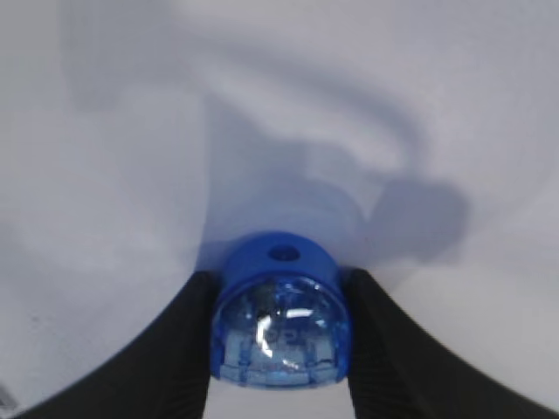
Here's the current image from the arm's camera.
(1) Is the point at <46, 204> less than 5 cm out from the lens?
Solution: No
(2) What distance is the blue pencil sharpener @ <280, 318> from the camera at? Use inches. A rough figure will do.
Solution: 4 in
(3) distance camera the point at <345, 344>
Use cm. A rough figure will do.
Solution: 10 cm
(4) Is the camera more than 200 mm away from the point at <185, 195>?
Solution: No
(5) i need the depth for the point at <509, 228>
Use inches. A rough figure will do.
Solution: 4 in
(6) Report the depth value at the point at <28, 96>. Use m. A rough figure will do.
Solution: 0.10 m
